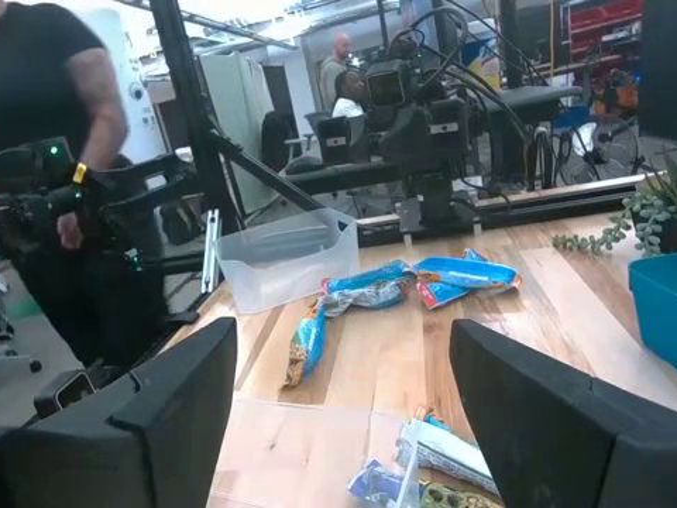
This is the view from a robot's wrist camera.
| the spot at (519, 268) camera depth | 58 centimetres |
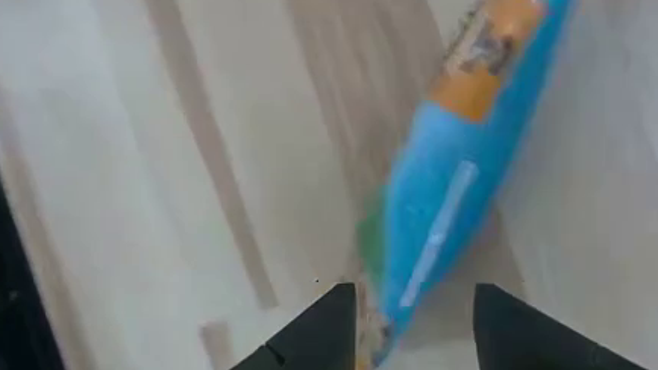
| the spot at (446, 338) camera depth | 16 centimetres |
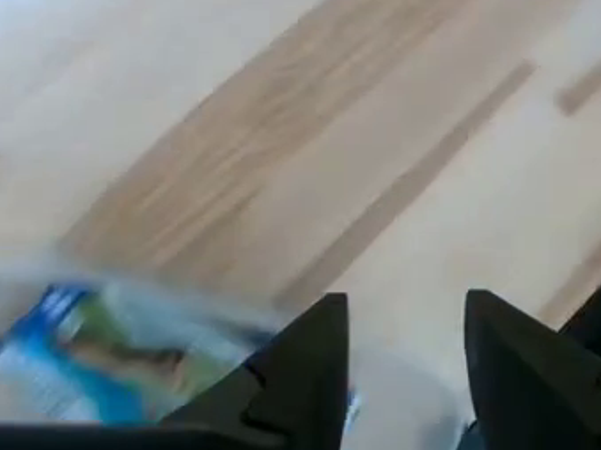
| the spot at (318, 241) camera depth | 28 centimetres |
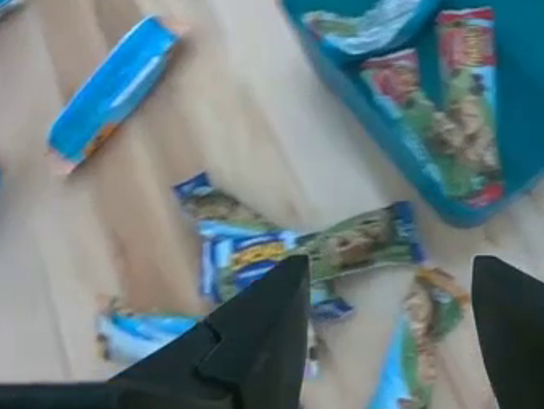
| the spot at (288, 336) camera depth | 8 centimetres |
